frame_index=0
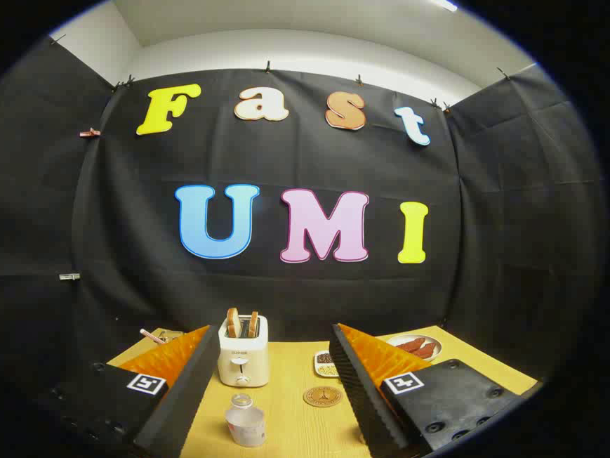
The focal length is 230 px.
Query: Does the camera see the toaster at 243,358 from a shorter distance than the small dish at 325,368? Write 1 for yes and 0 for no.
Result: 1
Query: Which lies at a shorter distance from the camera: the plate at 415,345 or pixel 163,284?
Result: The plate at 415,345 is nearer the lens.
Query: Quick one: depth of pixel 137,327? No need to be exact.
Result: I'd say 0.67 metres.
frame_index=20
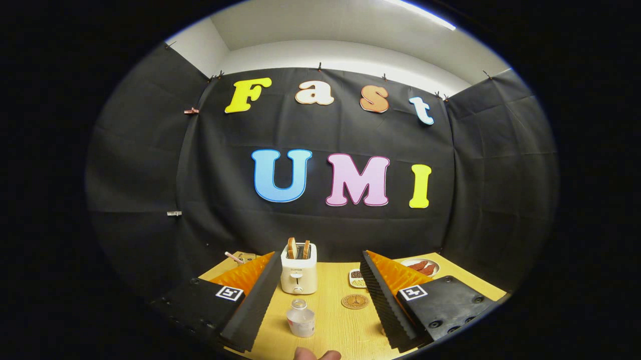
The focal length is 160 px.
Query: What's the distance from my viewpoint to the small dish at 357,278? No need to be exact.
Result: Close to 0.55 metres.
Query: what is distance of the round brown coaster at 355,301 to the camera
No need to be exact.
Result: Depth: 0.40 metres.
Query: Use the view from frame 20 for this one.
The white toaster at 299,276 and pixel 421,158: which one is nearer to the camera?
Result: the white toaster at 299,276
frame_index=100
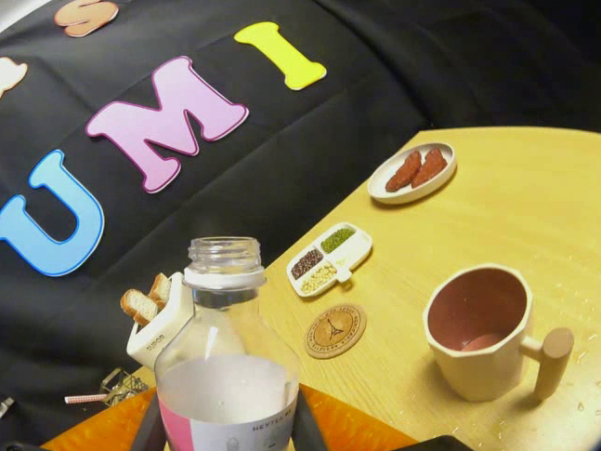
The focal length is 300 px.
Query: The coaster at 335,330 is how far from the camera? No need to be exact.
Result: 0.39 metres from the camera.
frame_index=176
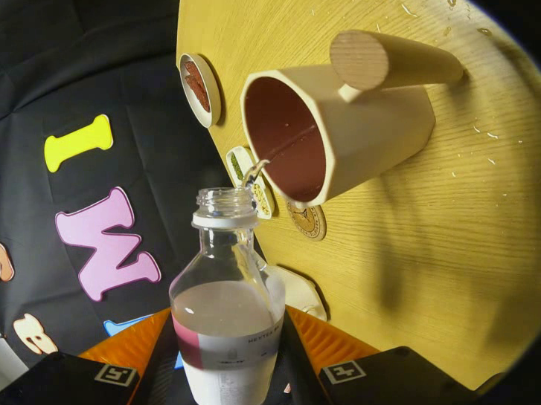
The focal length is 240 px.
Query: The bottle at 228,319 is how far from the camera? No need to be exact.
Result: Roughly 0.10 metres from the viewpoint.
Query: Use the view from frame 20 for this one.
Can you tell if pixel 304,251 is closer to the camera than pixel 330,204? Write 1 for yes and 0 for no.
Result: 1
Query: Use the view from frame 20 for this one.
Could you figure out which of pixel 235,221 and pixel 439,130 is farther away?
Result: Farther: pixel 439,130
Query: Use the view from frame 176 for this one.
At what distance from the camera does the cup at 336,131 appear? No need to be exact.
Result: Approximately 0.09 metres.
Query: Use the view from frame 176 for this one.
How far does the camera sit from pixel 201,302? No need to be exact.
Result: It's roughly 0.10 metres from the lens.
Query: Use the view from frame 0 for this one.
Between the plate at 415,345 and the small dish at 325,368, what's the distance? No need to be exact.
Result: Around 0.33 metres.
